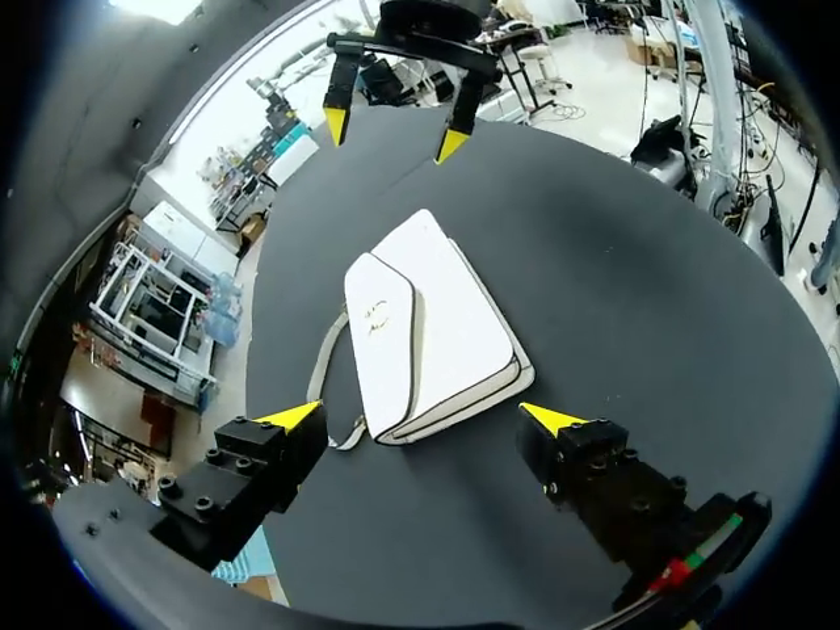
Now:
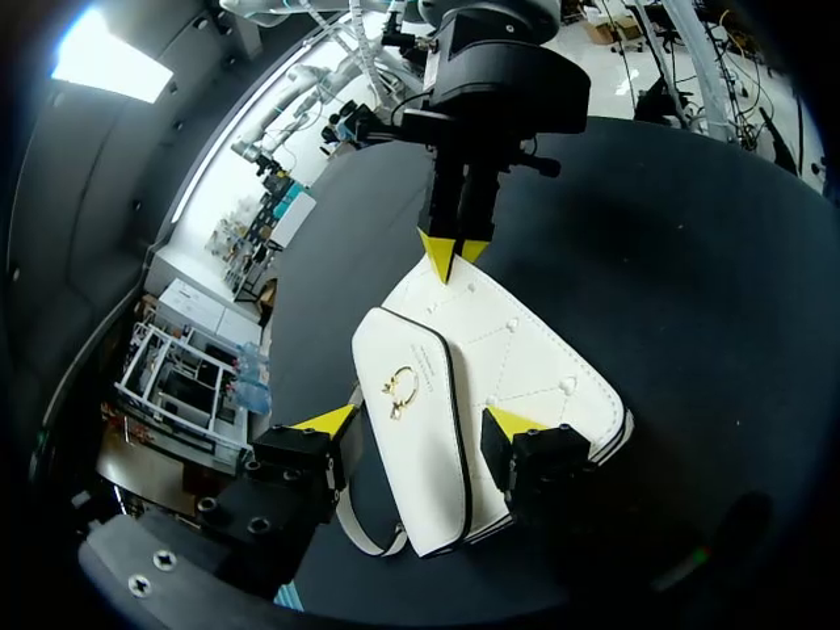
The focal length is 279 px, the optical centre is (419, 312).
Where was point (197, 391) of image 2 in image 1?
[167, 317]
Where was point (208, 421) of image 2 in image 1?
[174, 348]
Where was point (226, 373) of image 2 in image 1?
[198, 301]
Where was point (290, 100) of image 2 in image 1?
[315, 46]
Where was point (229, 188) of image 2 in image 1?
[231, 115]
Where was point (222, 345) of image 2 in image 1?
[197, 273]
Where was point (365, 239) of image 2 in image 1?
[363, 194]
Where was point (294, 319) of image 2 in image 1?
[285, 253]
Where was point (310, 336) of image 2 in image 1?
[299, 269]
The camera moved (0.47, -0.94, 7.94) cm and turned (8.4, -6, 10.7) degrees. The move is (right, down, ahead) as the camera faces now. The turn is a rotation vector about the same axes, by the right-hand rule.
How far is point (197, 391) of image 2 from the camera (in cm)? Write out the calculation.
Match in image 1: (167, 317)
Lens distortion: too large to triangulate
Depth by eye ~ 264.7 cm
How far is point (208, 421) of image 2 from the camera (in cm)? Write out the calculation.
Match in image 1: (174, 348)
Lens distortion: too large to triangulate
Depth by eye ~ 241.3 cm
